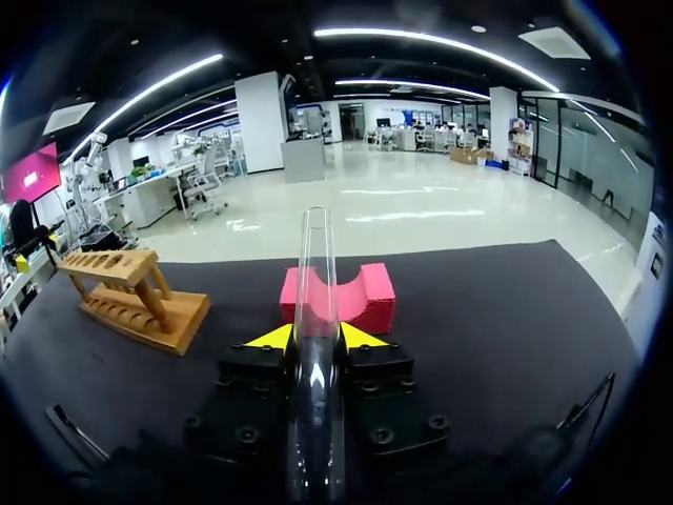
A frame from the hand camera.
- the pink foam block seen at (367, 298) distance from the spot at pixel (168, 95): 5.69 meters
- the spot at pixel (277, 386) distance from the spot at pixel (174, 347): 0.13 meters
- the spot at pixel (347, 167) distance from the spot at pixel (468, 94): 4.35 meters
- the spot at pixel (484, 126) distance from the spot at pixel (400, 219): 4.96 meters
